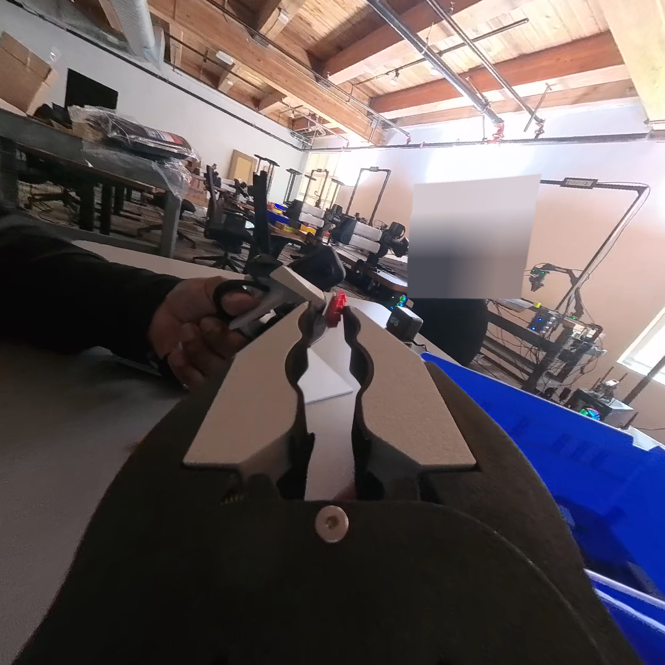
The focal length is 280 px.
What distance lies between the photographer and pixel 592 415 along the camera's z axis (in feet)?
6.916

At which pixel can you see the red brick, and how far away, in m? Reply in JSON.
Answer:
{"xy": [334, 310], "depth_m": 0.148}

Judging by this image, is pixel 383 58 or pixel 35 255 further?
pixel 383 58

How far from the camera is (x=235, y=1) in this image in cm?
410.8

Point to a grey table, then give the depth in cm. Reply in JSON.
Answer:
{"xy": [72, 414], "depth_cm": 21.8}

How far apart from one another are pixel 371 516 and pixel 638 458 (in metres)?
0.436

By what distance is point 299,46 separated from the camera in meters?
4.629

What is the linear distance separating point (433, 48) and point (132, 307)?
5.067 metres

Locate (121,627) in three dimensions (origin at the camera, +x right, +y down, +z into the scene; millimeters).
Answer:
(-30, 41, 39)

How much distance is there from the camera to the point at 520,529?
5.4 centimetres

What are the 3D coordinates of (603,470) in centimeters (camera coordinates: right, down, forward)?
(31.1, 15.9, 32.0)

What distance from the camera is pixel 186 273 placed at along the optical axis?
56.4cm

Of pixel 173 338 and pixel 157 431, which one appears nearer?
pixel 157 431

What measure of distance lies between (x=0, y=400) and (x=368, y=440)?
0.291m

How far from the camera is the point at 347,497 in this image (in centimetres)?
23.7

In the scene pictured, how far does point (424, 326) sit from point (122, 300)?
4.536ft

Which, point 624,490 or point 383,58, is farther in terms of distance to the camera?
point 383,58

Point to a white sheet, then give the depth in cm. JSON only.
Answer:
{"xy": [324, 381], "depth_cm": 38.2}

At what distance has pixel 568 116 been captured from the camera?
330.2 cm

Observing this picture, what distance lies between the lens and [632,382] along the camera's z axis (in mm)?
2768
